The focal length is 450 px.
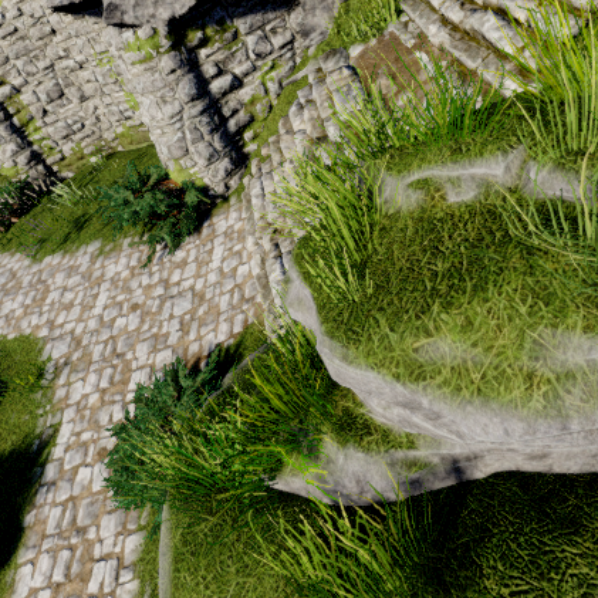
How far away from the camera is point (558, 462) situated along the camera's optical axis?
296 centimetres

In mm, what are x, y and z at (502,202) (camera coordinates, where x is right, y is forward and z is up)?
(1309, 2735, 624)

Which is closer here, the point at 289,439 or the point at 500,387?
the point at 500,387

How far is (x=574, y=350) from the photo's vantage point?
2.04 m

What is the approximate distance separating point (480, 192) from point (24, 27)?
1455cm

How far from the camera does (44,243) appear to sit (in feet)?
40.7

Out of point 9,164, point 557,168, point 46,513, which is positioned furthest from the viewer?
point 9,164

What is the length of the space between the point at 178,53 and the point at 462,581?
912cm

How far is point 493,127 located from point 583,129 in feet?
2.10

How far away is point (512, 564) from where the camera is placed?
8.63 ft

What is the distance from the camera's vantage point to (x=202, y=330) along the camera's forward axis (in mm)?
8064

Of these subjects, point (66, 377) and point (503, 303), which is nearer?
point (503, 303)

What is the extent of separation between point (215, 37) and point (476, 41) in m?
5.22

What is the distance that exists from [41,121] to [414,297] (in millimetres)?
15225

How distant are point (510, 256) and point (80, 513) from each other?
7282 mm

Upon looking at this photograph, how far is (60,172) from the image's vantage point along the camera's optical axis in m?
15.3

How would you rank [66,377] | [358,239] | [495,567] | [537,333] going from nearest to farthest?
[537,333]
[495,567]
[358,239]
[66,377]

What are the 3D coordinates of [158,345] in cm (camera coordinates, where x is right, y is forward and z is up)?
(-240, 844, -77)

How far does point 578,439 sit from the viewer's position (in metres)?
2.15

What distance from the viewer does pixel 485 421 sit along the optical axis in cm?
231

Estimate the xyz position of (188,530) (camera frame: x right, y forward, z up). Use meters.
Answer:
(-0.86, 4.00, -1.85)

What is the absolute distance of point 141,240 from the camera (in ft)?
34.5

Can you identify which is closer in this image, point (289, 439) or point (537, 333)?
point (537, 333)
